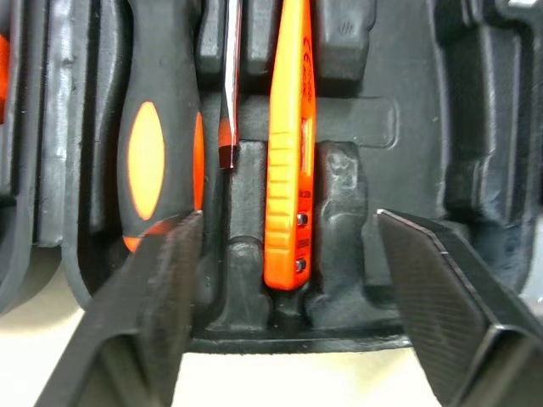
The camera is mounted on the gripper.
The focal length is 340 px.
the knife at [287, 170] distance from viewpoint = 0.106 metres.
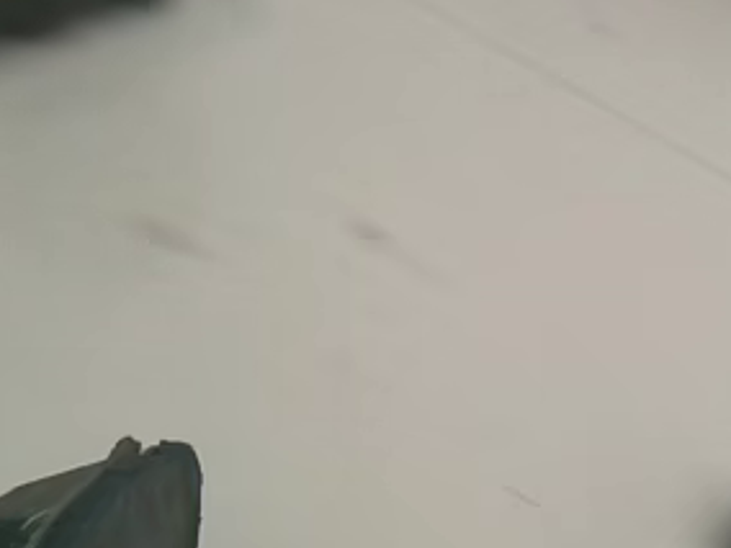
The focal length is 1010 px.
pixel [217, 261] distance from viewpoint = 0.225 metres.
